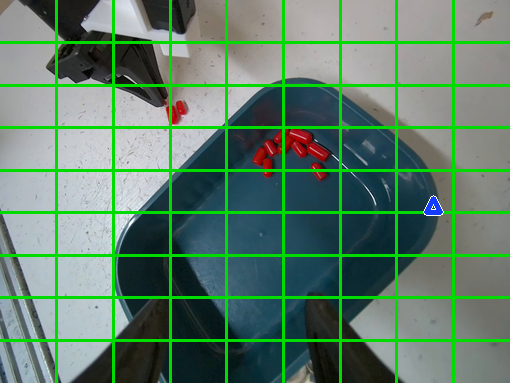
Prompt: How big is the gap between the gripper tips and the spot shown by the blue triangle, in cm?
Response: 15.4 centimetres.

